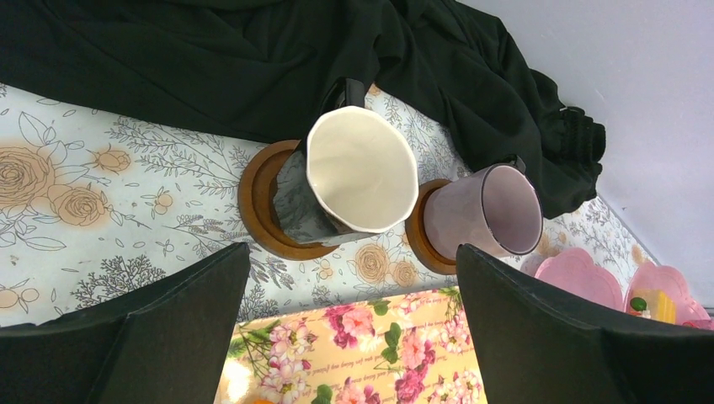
Please tell me the depth of the surface at x=95, y=124 as seen from the camera.
[a] 44.8 centimeters
[b] 76.8 centimeters
[c] 15.2 centimeters
[d] 26.1 centimeters
d
How much distance lies between the cream-lined dark mug @ x=362, y=172 and the surface at x=108, y=45, point to point?
[a] 20.3 centimeters
[b] 43.5 centimeters
[c] 93.3 centimeters
[d] 199.8 centimeters
a
Which has the lower depth value, the cream-lined dark mug @ x=362, y=172 or the mauve-grey mug @ x=497, y=210?
[a] the mauve-grey mug
[b] the cream-lined dark mug
b
Between the surface at x=513, y=323 and the surface at x=108, y=45, how much farther out is the latter?
[a] 1.9 centimeters
[b] 15.6 centimeters
[c] 3.8 centimeters
[d] 7.7 centimeters
b
What distance separates the surface at x=173, y=220 from the camera?
[a] 251.2 centimeters
[b] 119.9 centimeters
[c] 57.3 centimeters
[d] 27.3 centimeters
d
Which is farther from the spot the photo was taken from, the surface at x=687, y=80 or the surface at x=32, y=220?
[a] the surface at x=32, y=220
[b] the surface at x=687, y=80
b
The surface at x=560, y=162 is how far from the camera?
[a] 53.4 centimeters
[b] 112.7 centimeters
a
